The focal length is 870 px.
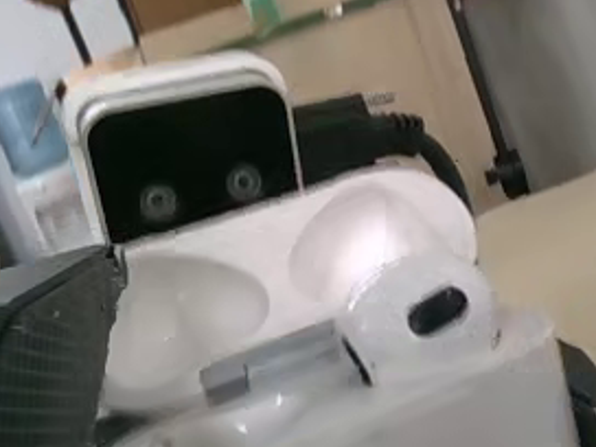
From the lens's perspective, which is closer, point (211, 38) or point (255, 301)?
point (255, 301)

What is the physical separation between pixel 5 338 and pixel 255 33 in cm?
98.4

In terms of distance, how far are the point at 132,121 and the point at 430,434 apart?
0.380ft

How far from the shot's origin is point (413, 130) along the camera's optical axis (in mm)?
207

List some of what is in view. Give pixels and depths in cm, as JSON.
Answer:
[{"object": "earbuds", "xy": [417, 318], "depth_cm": 9.2}]

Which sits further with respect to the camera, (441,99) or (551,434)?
(441,99)

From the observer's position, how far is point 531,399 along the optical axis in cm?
8.9

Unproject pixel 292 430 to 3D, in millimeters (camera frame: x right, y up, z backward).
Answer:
(0, -20, -85)

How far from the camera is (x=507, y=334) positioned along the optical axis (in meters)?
0.092

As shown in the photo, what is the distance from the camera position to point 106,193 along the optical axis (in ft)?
0.610

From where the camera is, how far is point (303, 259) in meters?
0.133

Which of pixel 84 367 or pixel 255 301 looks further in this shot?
pixel 255 301

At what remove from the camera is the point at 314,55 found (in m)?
1.051

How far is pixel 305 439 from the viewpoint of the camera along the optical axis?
8.3 cm

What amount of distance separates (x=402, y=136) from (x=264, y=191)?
3.6 cm

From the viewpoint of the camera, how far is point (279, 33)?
1039 mm

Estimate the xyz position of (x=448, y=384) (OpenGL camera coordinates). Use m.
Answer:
(0.015, -0.016, -0.086)
